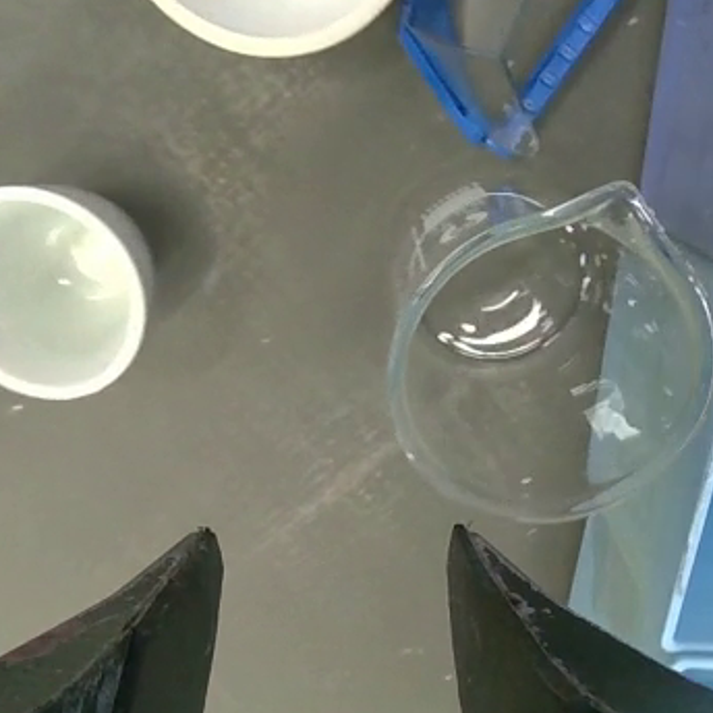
Which way should the end effector shift to line up with the small white dish at <38, 272>, left or right?
Left.
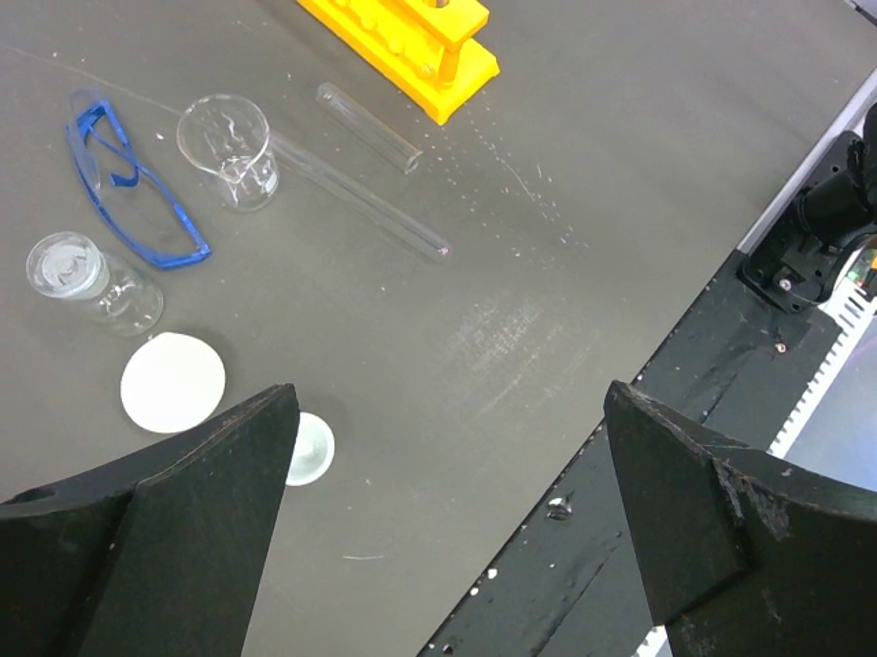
Which way should the end effector shift to line up with the yellow holed tube rack at <413, 44>, left or right?
Left.
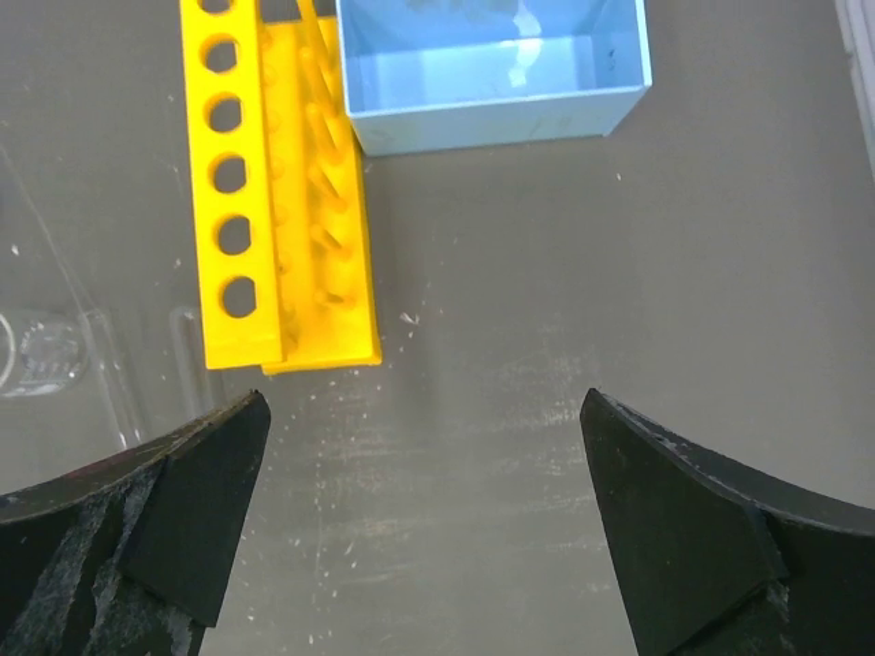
Which way should the end effector shift to line up with the yellow holed tube rack at <305, 260>, left or right?
Left.
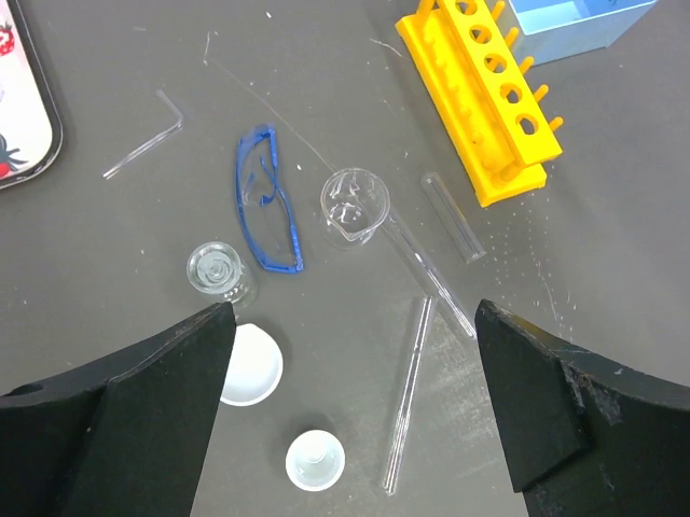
Which way should the end effector shift to line up with the yellow holed tube rack at <515, 140>, left or right?
Right.
